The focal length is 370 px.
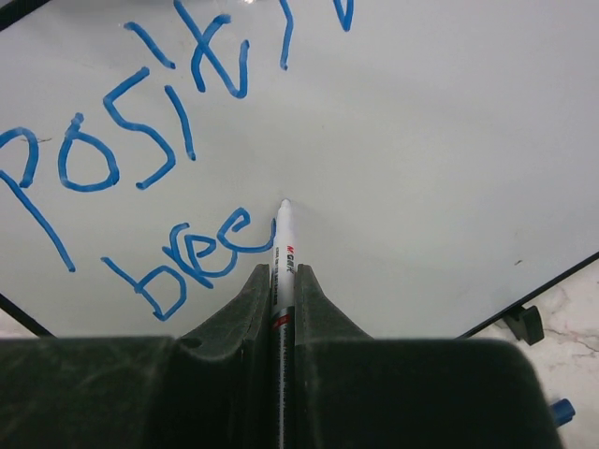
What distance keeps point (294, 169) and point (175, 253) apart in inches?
3.10

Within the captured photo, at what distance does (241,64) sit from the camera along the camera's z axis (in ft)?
0.557

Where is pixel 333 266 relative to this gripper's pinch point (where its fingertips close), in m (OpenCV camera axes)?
(0.025, 0.005, 0.075)

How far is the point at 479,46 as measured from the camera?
19.1 cm

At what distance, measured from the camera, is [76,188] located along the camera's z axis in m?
0.176

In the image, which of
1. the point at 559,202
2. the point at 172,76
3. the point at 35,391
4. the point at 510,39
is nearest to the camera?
the point at 35,391

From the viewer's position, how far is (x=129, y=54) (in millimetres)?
159

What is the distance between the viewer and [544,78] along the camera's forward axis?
0.681 feet

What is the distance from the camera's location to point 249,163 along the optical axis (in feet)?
0.620

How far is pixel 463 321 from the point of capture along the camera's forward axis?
0.882 feet

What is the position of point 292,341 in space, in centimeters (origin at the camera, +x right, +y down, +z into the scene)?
(-0.3, 3.1, 9.7)

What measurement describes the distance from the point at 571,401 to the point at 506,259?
0.120m

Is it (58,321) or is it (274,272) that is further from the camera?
(58,321)

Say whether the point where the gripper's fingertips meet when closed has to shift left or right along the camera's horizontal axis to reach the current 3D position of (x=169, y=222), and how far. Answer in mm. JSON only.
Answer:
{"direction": "left", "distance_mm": 63}

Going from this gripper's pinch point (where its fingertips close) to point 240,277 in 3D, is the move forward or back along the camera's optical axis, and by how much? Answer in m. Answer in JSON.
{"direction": "forward", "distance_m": 0.065}

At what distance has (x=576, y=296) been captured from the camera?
11.20 inches

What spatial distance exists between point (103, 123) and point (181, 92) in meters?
0.038

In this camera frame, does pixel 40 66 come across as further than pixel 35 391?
Yes

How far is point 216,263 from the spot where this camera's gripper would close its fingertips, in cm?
7.2

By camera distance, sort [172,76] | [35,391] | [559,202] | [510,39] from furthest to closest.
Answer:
[559,202], [510,39], [172,76], [35,391]

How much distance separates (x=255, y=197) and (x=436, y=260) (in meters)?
0.127

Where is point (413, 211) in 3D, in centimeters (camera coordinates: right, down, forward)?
(6.7, -0.9, 22.2)

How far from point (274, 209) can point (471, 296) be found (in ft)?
0.522

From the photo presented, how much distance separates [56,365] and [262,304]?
0.230 ft

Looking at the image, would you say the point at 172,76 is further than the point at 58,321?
No

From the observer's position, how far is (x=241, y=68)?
0.559 ft

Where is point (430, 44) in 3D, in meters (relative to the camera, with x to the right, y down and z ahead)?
(0.066, -0.093, 0.185)
